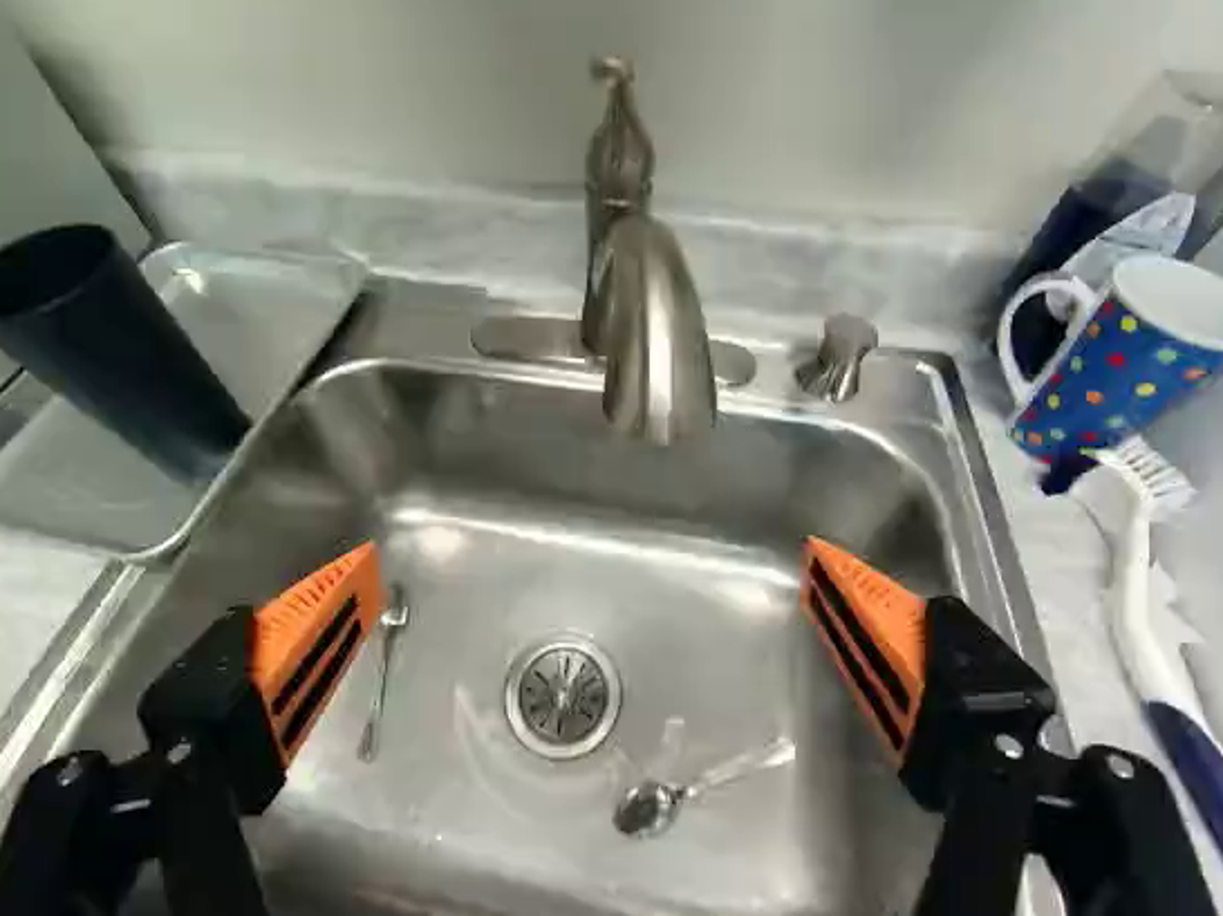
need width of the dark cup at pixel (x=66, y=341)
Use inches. It measures about 3.3 in.
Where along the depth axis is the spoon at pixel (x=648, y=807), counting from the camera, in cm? Roughly 46.7 cm.
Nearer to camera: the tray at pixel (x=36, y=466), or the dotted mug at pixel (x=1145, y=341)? Going with the dotted mug.
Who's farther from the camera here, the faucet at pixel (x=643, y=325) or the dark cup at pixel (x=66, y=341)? I'd go with the dark cup.
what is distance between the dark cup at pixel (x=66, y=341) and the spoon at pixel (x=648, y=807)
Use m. 0.540 m
